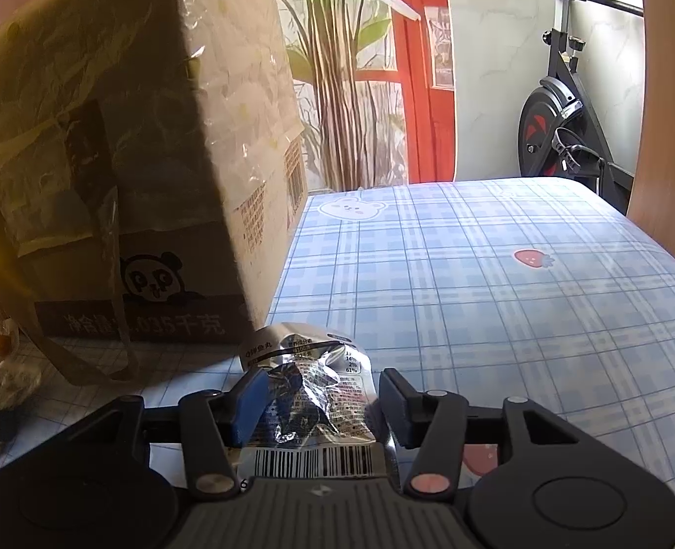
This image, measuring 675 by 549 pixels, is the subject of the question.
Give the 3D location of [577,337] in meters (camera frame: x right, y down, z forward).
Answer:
(0.139, 0.035, 0.179)

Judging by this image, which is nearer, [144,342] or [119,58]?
[119,58]

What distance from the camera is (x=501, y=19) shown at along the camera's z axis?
1.153m

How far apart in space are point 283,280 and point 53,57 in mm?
207

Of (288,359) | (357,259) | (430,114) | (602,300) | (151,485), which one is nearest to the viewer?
(151,485)

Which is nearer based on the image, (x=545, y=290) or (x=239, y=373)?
(x=239, y=373)

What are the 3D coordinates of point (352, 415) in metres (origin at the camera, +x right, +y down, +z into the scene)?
(0.005, 0.048, 0.121)

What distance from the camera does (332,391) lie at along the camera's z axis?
0.127 m

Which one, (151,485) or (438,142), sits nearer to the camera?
(151,485)

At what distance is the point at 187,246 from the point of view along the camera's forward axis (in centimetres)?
17.2

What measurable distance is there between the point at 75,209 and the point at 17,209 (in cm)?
5.3

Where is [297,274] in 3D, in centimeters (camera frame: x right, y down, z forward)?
(-2.8, 0.0, 26.7)

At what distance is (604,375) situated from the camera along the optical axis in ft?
0.503

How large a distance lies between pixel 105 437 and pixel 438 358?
15.8cm

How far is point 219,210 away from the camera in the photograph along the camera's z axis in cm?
16.3

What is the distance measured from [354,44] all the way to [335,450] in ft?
1.833

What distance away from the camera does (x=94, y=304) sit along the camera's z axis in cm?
19.7

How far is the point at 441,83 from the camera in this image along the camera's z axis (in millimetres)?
556

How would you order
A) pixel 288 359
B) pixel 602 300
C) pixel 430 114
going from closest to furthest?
pixel 288 359, pixel 602 300, pixel 430 114

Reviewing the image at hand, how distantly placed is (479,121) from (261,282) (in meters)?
1.518

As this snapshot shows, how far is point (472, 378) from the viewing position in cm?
17.1

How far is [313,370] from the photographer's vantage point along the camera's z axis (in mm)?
134

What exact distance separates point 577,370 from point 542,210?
0.208 m
